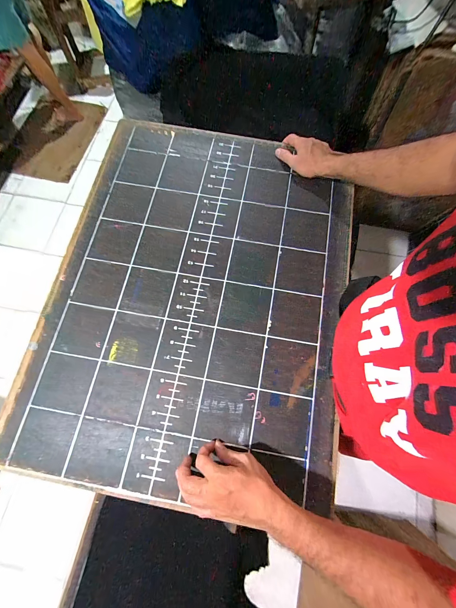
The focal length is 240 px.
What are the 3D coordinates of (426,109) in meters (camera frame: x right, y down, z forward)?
(0.851, -0.824, 1.018)

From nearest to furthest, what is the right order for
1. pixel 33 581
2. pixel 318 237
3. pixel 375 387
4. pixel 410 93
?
1. pixel 375 387
2. pixel 318 237
3. pixel 410 93
4. pixel 33 581

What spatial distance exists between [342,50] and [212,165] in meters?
1.19

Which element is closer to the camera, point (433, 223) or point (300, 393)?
point (300, 393)

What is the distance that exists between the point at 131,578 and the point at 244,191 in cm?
163.0

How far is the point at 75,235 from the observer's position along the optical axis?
0.54 meters

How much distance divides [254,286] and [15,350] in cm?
161.6

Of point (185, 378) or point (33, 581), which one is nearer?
point (185, 378)

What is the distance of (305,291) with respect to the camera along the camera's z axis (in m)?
0.48

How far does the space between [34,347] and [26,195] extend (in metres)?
1.91

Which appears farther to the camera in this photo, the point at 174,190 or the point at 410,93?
the point at 410,93

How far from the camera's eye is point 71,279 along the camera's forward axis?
51.2cm

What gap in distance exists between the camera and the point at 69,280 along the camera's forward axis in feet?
1.68

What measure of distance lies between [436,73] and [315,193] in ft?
3.09

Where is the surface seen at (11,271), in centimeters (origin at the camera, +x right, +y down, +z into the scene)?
(-143.4, -20.9, 167.6)

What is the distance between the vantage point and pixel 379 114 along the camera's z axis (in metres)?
1.16

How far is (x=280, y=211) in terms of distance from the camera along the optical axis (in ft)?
1.78

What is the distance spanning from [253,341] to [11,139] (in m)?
2.70

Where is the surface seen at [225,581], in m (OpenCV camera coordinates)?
(-0.004, 1.290, 1.034)

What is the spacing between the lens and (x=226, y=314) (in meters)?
0.47

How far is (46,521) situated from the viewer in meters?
1.26

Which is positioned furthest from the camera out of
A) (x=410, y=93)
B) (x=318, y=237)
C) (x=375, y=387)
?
(x=410, y=93)

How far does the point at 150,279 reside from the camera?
1.650 ft
